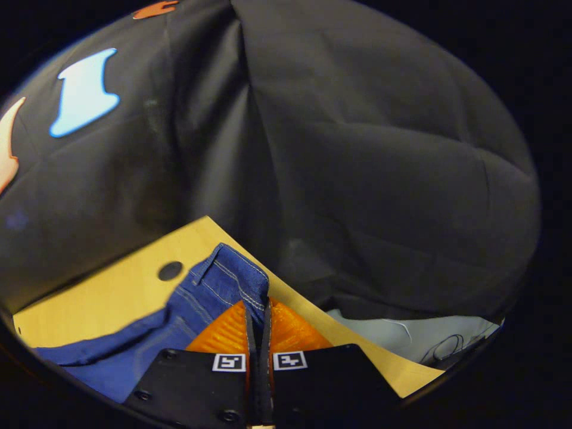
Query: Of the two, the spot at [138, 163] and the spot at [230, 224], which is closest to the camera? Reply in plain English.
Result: Going with the spot at [138, 163].
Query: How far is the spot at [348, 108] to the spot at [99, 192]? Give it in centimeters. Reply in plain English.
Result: The distance is about 58.7 cm.
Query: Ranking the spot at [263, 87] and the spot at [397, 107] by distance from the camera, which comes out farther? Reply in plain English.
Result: I think the spot at [263, 87].
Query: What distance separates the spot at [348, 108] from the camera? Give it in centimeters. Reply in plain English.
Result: Its depth is about 37.0 cm.
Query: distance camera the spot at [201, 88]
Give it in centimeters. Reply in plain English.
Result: Approximately 35.1 cm.
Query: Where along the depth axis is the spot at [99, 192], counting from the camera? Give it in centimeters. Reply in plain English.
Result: Roughly 23.9 cm from the viewpoint.
